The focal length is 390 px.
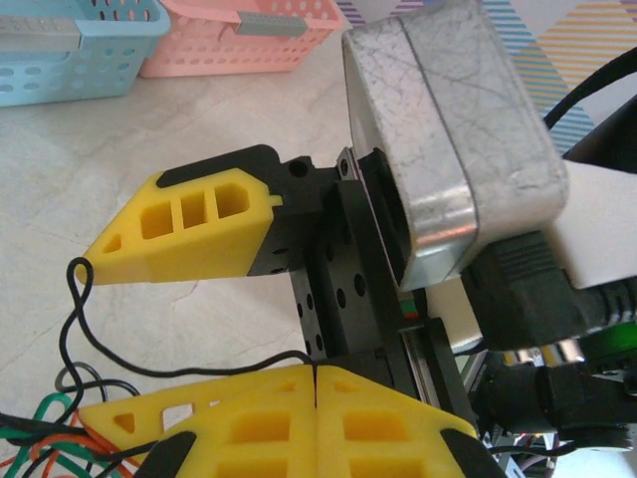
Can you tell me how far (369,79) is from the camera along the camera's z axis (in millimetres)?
59

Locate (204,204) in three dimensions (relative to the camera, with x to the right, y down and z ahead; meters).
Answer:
(-0.033, -0.011, 0.119)

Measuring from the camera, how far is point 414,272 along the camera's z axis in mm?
65

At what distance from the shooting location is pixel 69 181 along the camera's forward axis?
26.6 cm

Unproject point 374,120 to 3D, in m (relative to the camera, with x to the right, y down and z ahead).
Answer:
(0.009, -0.018, 0.057)

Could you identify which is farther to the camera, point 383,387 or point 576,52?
point 576,52

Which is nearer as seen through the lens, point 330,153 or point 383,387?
point 383,387

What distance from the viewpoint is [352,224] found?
0.114 metres

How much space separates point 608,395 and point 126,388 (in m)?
0.363

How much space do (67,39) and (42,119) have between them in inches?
3.16

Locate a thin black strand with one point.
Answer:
[64, 328]

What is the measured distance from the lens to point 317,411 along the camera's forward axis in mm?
69

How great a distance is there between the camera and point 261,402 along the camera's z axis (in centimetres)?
7.3

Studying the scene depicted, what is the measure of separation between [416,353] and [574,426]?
319 millimetres

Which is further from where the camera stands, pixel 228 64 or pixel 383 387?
pixel 228 64

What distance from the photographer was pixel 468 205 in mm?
52

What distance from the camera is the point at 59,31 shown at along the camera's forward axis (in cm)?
21.2

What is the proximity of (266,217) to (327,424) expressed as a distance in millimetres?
64
